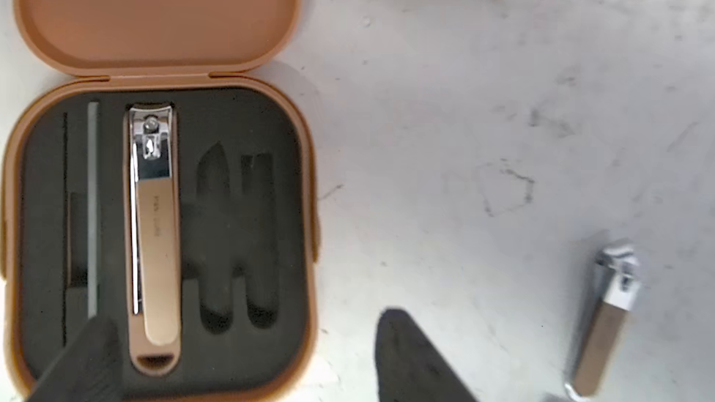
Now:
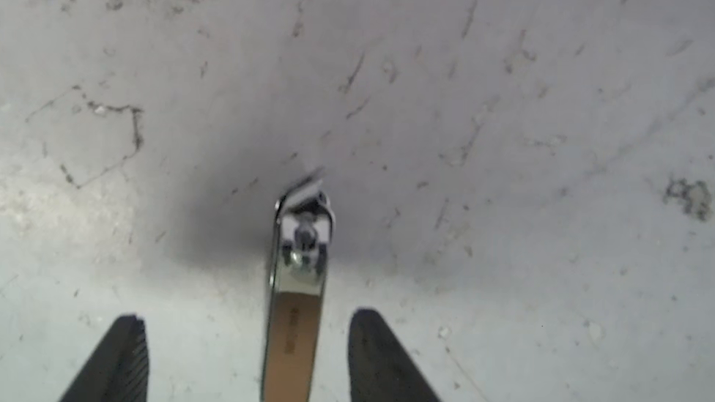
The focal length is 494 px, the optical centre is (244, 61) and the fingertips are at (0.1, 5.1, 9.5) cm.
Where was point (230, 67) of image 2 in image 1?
[581, 172]
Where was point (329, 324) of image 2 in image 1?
[621, 340]
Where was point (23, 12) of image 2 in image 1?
[487, 114]
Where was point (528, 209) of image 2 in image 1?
out of view
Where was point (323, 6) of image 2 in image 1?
[629, 155]
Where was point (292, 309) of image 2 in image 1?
[609, 317]
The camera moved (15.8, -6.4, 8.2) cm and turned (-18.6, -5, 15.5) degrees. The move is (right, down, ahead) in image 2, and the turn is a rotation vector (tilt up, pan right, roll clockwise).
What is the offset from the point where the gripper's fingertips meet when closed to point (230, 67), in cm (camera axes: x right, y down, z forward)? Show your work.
Match in image 1: (581, 172)
Lens distortion: small
Corrected for the turn = (581, 172) rotated by (18.6, 5, -15.5) degrees = (649, -94)
Disparity in x = 649 − 230 = 419 px
Pixels from centre = 649 − 244 = 405 px
Depth = (focal length × move right − pixels from centre × move ahead) ÷ disparity = (494 × 15.8 − 405 × 8.2) ÷ 419 = (7805.2 − 3321) ÷ 419 = 4484.2 ÷ 419 = 10.7 cm
Right of the camera = (x − centre x) × depth ÷ focal length = (230 − 244) × 10.7 ÷ 494 = -0.3 cm
Down from the camera = (y − centre y) × depth ÷ focal length = (67 − 61) × 10.7 ÷ 494 = 0.1 cm
From the fingertips = (right, down, depth) − fingertips = (-0.3, 0.1, 10.7) − (0.1, 5.1, 9.5) = (-0.4, -5.0, 1.2) cm
Between the fingers? no
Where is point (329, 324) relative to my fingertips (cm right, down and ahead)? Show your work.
Match in image 1: (621, 340)
Lens distortion: small
Corrected for the turn = (621, 340) rotated by (18.6, 5, -15.5) degrees = (695, 61)
Disparity in x = 695 − 329 = 366 px
Pixels from centre = 695 − 244 = 451 px
Depth = (focal length × move right − pixels from centre × move ahead) ÷ disparity = (494 × 15.8 − 451 × 8.2) ÷ 366 = (7805.2 − 3698.2) ÷ 366 = 4107 ÷ 366 = 11.2 cm
Right of the camera ≈ 1.9 cm
Down from the camera ≈ 5.6 cm
From the fingertips = (right, down, depth) − fingertips = (1.9, 5.6, 11.2) − (0.1, 5.1, 9.5) = (1.8, 0.5, 1.7) cm
Between the fingers? maybe
